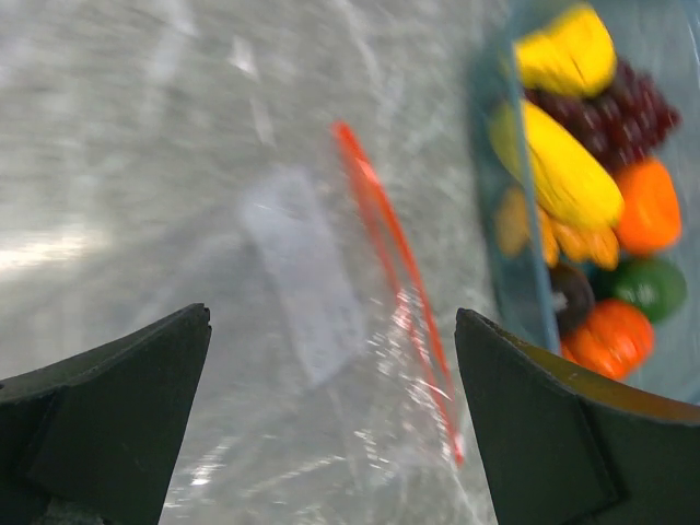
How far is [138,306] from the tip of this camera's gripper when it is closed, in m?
0.150

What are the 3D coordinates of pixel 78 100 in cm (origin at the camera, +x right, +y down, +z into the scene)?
(-14.8, -9.0, 23.2)

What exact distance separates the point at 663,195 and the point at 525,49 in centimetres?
18.0

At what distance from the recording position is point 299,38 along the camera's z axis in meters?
0.287

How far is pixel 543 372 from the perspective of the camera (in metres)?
0.090

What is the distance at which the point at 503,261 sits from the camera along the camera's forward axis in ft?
1.112

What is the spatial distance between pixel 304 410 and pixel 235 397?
49 mm

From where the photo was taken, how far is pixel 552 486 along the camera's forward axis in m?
0.078

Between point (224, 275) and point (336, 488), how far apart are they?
0.170 metres

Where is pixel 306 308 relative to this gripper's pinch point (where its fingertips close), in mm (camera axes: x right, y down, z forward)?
(-22, 12, 141)

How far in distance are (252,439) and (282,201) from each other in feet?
0.509

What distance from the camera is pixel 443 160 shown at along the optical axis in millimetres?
340

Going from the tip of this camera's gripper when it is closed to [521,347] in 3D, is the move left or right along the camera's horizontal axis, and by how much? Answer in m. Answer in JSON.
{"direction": "right", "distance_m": 0.049}

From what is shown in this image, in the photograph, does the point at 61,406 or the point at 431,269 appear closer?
the point at 61,406

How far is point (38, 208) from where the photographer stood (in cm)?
22.4

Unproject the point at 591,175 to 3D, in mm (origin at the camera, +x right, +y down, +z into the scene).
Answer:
(171, -63, 298)

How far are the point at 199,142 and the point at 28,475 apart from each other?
0.224m

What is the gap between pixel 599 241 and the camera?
36.2 cm

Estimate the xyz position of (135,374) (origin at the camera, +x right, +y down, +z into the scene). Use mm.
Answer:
(-49, 25, 98)

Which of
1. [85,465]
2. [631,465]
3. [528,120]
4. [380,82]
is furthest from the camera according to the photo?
[380,82]

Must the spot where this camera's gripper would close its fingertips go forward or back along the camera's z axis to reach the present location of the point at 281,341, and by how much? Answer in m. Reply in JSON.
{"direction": "forward", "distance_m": 0.134}

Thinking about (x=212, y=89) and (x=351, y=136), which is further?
(x=351, y=136)

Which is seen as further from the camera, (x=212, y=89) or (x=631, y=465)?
(x=212, y=89)

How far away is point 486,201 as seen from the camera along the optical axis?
34.6 cm

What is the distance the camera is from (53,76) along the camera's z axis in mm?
227

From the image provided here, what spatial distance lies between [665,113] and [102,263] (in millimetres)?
435

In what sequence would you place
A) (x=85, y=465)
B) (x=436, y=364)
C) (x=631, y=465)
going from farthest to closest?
(x=436, y=364) → (x=85, y=465) → (x=631, y=465)
